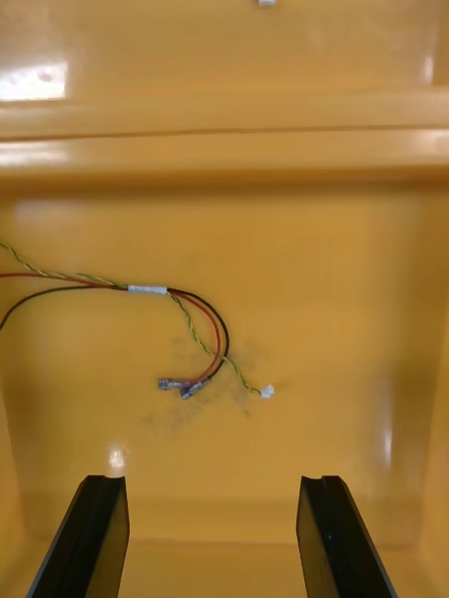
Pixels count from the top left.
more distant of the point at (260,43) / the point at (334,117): point at (260,43)
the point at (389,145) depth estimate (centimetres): 16.4
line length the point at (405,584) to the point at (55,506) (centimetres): 25.7
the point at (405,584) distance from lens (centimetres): 27.4
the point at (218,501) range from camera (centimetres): 28.8
